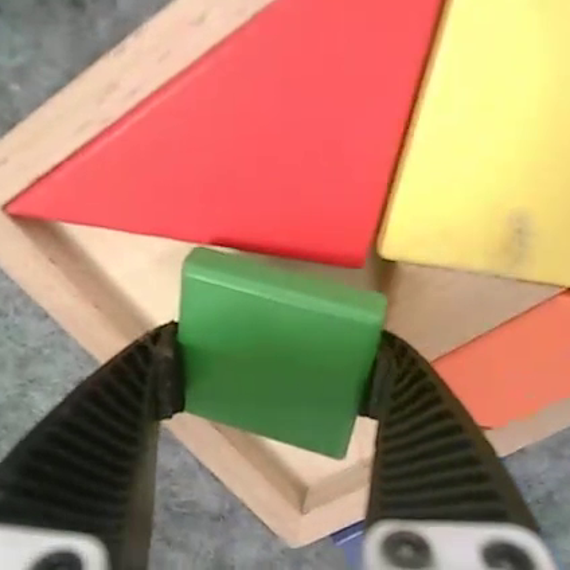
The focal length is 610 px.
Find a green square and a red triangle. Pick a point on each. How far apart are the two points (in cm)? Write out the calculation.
Green square: pixel (284, 315), depth ≈ 10.5 cm
Red triangle: pixel (272, 127), depth ≈ 11.0 cm
Gap across the image ≈ 3.3 cm
Depth gap = 11.0 − 10.5 = 0.5 cm
Distance = √(gap across the image² + depth gap²) = √(3.3² + 0.5²) = 3.3 cm
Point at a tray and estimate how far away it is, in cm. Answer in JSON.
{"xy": [85, 113], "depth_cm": 11.0}
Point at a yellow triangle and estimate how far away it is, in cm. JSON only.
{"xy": [527, 141], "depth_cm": 11.0}
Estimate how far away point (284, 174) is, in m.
0.114
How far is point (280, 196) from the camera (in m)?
0.116
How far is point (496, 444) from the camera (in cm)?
14.3
